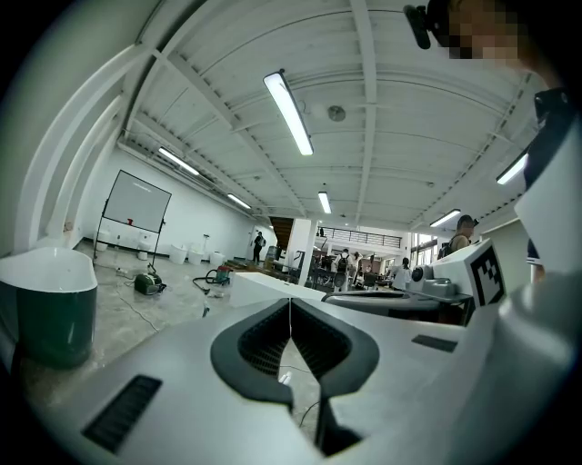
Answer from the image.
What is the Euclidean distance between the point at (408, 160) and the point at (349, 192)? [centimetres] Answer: 173.0
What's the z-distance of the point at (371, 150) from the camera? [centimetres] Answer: 168.1
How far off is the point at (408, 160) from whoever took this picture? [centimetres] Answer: 176.8
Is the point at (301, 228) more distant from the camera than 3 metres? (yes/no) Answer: yes
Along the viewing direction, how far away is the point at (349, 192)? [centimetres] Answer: 342.6
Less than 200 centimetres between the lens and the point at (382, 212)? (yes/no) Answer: no
